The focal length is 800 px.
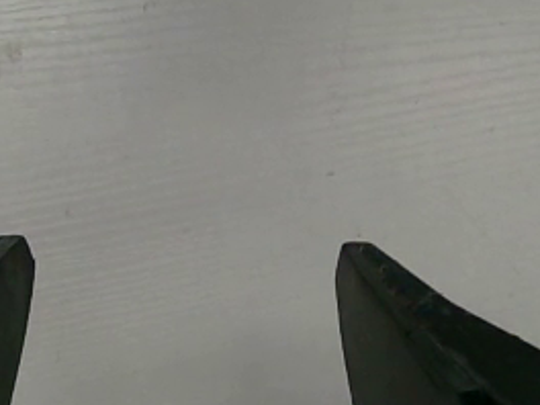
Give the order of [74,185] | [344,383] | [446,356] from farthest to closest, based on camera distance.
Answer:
[344,383]
[74,185]
[446,356]

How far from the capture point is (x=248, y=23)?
30.5 cm

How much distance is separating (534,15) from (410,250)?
0.108 metres

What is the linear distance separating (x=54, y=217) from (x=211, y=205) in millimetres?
59

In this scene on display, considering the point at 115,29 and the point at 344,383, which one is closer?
the point at 115,29

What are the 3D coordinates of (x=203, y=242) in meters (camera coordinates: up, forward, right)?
(-0.015, 0.305, -0.026)

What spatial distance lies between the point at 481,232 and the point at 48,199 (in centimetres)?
17.0

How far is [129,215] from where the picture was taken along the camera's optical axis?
0.981 feet

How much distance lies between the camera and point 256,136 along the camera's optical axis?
0.307m

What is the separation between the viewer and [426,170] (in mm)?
321

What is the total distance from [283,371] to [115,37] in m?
0.142

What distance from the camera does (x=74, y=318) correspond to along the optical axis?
0.972 ft

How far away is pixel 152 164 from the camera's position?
0.985ft

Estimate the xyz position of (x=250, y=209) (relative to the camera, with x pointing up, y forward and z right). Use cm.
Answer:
(-0.2, 30.8, -0.8)

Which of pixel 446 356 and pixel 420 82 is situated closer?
pixel 446 356

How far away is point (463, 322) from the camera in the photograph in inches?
4.08

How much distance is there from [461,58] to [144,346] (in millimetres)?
168

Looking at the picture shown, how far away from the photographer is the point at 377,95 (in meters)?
0.316

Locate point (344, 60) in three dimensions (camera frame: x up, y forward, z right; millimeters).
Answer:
(56, 313, 29)

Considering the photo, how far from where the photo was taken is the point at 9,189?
0.952 feet

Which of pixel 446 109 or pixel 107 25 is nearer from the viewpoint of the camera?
pixel 107 25

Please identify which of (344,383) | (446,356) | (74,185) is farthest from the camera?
(344,383)
